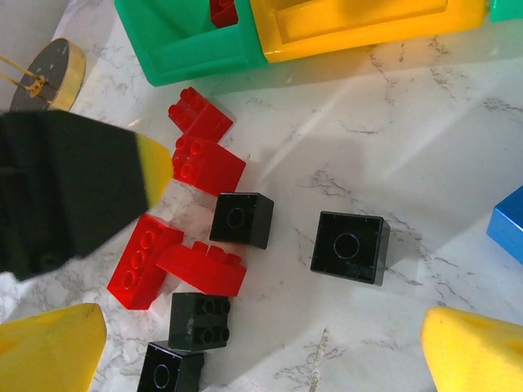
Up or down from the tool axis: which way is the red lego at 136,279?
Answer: down
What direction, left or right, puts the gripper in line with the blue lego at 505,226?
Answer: right
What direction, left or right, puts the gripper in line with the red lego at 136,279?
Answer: left
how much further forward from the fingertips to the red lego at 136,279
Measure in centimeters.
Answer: 11.5 cm
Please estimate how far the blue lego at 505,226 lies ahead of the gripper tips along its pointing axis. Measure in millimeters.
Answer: 31 mm
